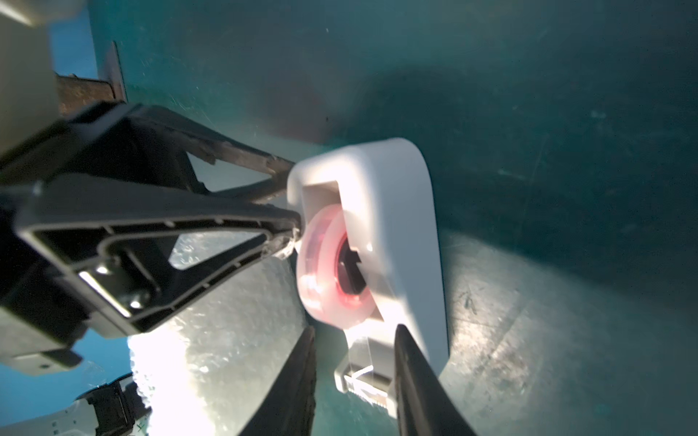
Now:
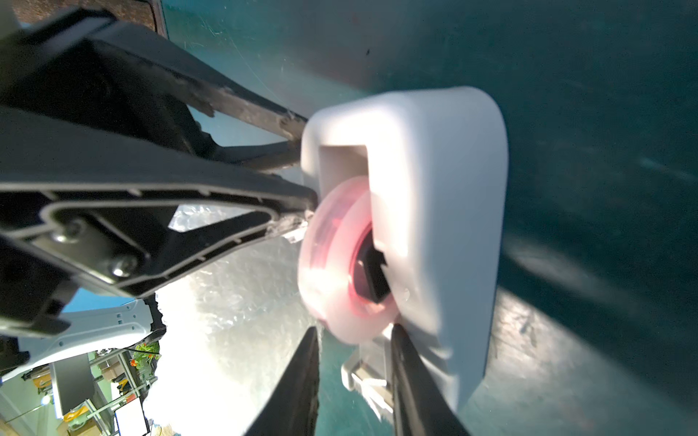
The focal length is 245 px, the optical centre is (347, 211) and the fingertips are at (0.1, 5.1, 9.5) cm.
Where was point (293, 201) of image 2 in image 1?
[283, 222]
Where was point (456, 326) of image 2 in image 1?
[419, 306]
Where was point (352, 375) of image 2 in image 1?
[344, 377]
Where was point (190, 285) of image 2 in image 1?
[183, 330]
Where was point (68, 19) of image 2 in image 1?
[101, 106]
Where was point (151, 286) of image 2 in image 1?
[156, 320]
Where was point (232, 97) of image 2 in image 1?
[230, 148]
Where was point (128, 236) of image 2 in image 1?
[147, 270]
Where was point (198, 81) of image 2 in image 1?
[206, 139]
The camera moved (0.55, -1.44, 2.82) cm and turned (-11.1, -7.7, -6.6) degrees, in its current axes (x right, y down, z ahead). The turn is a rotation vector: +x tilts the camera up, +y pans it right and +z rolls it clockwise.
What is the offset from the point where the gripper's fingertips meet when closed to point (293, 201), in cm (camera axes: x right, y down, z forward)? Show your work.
Same point in image 1: (283, 222)
Lens distortion: small
Without the rotation = (283, 222) rotated by (11.1, 7.7, 6.6) degrees = (319, 169)
Parallax in y = 169 - 201 = -32 px
Pixels from centre = 169 - 211 = -42 px
Depth = (focal length · move down - pixels from centre · move ahead) / parallax = (245 · (-1.44) - (-42) · 2.82) / (-32) = (-352.8 - (-118.44)) / (-32) = -234.36 / (-32) = 7.3 cm
Right of the camera = (x - centre x) · depth / focal length = (293 - 347) · 7.3 / 245 = -1.6 cm
Down from the camera = (y - centre y) · depth / focal length = (201 - 211) · 7.3 / 245 = -0.3 cm
Offset = (right, down, depth) - fingertips = (-1.6, -0.3, 7.3) - (0.1, 5.1, 9.5) = (-1.7, -5.4, -2.2) cm
Would closing now pinch that exact spot? no
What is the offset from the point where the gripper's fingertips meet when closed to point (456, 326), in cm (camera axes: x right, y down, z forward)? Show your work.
Same point in image 1: (419, 306)
Lens distortion: small
Without the rotation = (419, 306) rotated by (11.1, 7.7, 6.6) degrees = (442, 267)
Parallax in y = 267 - 326 = -59 px
Pixels from centre = 267 - 211 = 56 px
Depth = (focal length · move down - pixels from centre · move ahead) / parallax = (245 · (-1.44) - 56 · 2.82) / (-59) = (-352.8 - 157.92) / (-59) = -510.72 / (-59) = 8.7 cm
Right of the camera ≈ 3.9 cm
Down from the camera ≈ 3.8 cm
Offset = (right, down, depth) - fingertips = (3.9, 3.8, 8.7) - (0.1, 5.1, 9.5) = (3.8, -1.3, -0.8) cm
Would closing now pinch that exact spot? maybe
